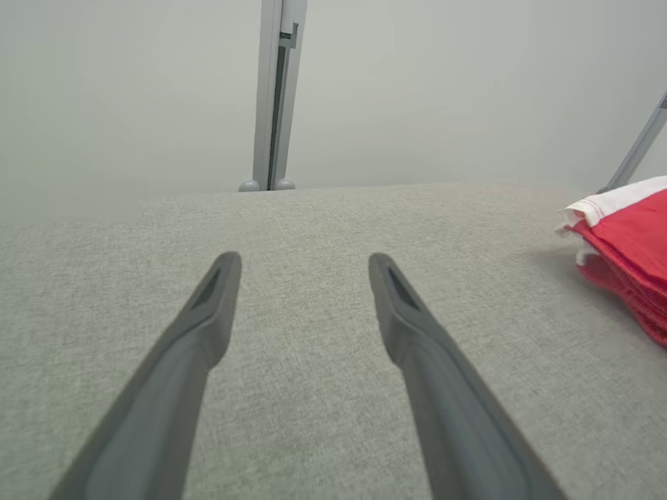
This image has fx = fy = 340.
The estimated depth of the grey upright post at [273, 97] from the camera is 555mm.
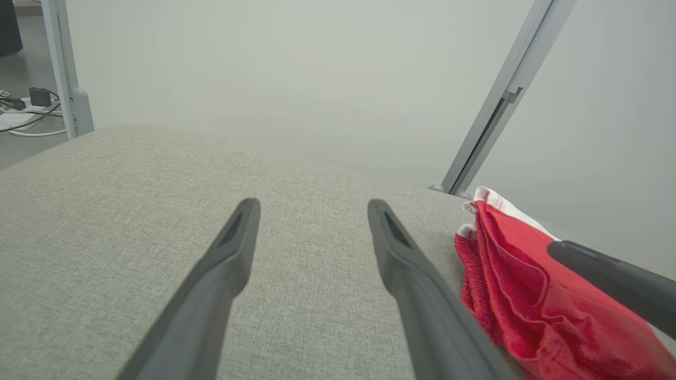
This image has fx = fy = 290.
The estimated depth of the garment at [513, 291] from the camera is 210mm.
